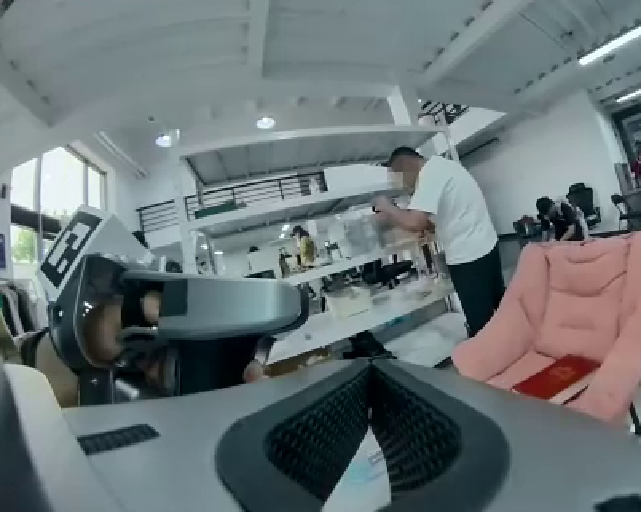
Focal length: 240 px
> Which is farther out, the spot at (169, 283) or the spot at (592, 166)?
The spot at (592, 166).
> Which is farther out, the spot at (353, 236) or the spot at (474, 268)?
The spot at (353, 236).
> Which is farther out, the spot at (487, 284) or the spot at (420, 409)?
The spot at (487, 284).
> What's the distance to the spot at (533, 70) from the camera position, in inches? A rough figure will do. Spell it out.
Eighty inches.
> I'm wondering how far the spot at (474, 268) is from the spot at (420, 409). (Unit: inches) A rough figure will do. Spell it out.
Fifty-four inches.
